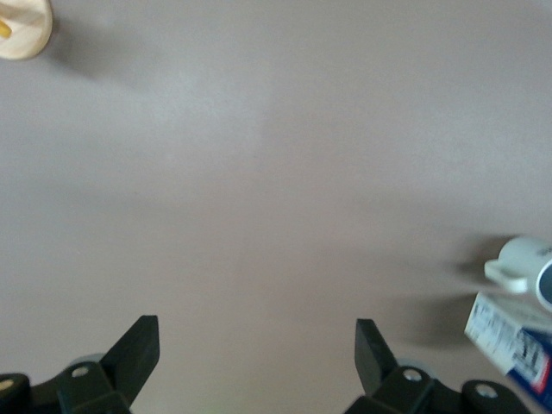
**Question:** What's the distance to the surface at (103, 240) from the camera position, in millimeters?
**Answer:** Looks like 570 millimeters.

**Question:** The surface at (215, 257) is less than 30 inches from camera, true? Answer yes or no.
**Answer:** yes

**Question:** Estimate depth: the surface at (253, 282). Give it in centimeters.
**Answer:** That's 56.1 centimeters.

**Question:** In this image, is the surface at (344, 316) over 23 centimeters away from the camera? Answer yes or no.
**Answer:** yes

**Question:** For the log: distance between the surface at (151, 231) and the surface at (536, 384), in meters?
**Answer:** Best guess: 0.573 meters.

